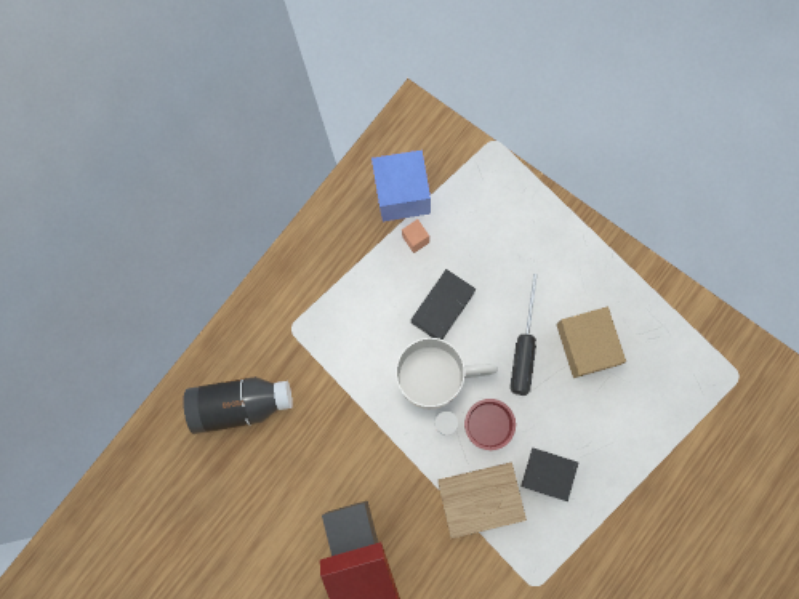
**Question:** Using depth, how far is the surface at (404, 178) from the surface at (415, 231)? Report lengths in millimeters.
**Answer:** ~59 mm

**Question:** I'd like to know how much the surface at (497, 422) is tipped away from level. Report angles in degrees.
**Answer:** ~1°

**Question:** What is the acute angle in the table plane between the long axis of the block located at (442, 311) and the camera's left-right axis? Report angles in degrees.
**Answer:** ~55°

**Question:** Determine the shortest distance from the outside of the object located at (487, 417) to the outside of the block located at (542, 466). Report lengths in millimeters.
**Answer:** ~26 mm

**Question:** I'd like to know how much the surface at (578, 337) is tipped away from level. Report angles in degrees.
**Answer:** ~0°

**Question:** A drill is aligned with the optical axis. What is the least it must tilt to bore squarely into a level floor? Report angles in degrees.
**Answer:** ~11°

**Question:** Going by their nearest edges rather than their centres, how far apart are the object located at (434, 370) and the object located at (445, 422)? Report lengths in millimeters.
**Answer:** ~6 mm

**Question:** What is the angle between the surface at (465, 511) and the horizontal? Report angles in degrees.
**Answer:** ~1°

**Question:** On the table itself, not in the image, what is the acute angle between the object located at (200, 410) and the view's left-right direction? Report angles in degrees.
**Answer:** ~9°

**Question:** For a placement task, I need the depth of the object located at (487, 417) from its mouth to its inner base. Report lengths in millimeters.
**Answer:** ~17 mm

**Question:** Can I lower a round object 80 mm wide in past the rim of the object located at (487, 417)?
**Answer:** no

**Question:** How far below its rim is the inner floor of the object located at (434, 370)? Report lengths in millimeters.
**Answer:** ~60 mm

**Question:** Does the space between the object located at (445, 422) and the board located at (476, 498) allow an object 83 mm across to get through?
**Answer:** no

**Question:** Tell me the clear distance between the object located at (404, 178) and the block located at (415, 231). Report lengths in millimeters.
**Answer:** ~13 mm

